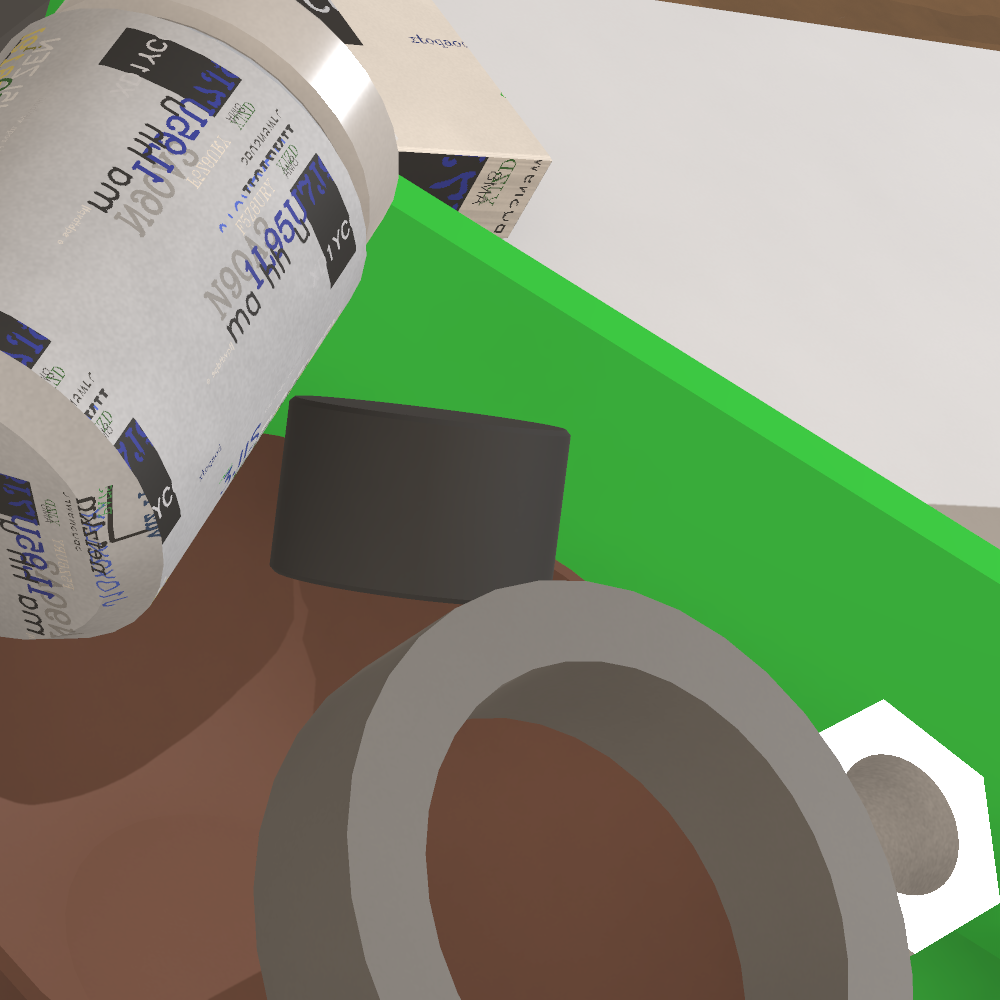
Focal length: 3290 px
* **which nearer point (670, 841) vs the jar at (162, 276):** The jar at (162, 276).
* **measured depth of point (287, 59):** 50.4cm.
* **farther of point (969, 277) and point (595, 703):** Point (969, 277).
